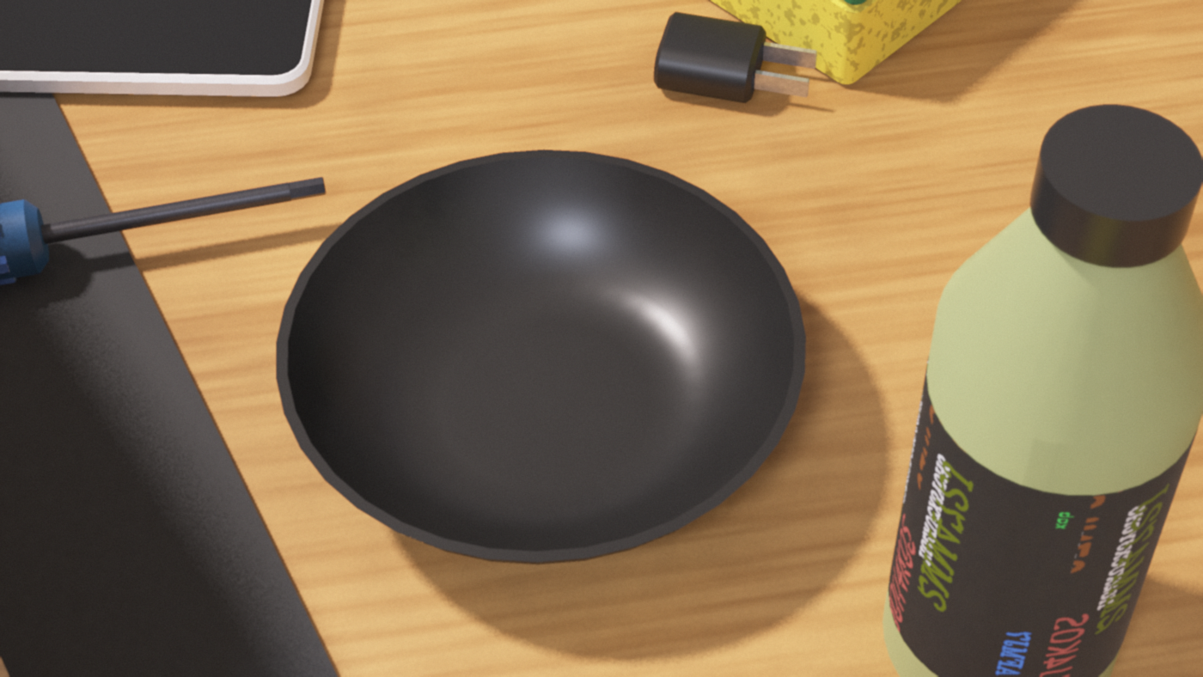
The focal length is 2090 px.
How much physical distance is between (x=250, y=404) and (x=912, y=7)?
0.234 m

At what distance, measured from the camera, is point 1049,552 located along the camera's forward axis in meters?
0.437

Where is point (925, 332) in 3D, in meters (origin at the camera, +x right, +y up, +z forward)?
(0.089, 0.002, 0.575)

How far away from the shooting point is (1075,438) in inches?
16.03

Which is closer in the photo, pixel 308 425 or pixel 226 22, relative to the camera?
pixel 308 425

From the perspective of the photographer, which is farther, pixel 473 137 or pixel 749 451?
pixel 473 137

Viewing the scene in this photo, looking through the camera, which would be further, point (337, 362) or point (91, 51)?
point (91, 51)

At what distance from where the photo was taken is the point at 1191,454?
548 mm

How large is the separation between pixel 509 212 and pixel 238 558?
0.124 metres

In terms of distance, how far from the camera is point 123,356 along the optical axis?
0.569 metres

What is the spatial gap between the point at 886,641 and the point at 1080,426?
0.122m

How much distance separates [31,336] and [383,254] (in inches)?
3.94

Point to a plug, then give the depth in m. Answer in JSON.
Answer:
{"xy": [724, 59], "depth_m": 0.623}

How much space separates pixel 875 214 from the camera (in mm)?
603

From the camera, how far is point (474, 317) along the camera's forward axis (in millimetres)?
575

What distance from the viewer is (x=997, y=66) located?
64.2 cm

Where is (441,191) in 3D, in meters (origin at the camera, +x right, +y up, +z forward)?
(-0.044, 0.040, 0.574)

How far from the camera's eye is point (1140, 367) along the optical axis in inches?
15.80
